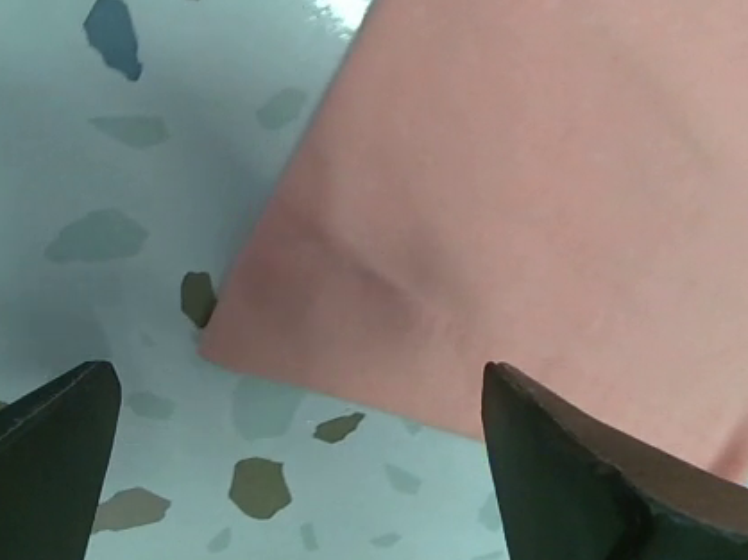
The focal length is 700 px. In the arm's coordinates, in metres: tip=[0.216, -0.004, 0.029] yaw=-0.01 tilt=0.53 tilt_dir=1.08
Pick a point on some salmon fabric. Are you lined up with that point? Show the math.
Salmon fabric: at (596, 160)
Going straight down, the gripper lands at: (279, 335)
Error right in the picture ≈ 0.080 m
Error up in the picture ≈ 0.038 m
Picture right, in the arm's axes = (cos(yaw), sin(yaw)) = (cos(-0.01), sin(-0.01)) = (1.000, -0.010)
Picture up, in the arm's axes = (-sin(yaw), cos(yaw)) = (0.010, 1.000)
Move = error right × picture right + error up × picture up = 0.080 × (1.000, -0.010) + 0.038 × (0.010, 1.000) = (0.080, 0.037) m
Goal = tip + move = (0.216, -0.004) + (0.080, 0.037) = (0.296, 0.033) m
Length of the move = √(0.080² + 0.037²) = 0.088 m
Lined up (within 0.02 m)? 0.088 ≥ 0.02, so no
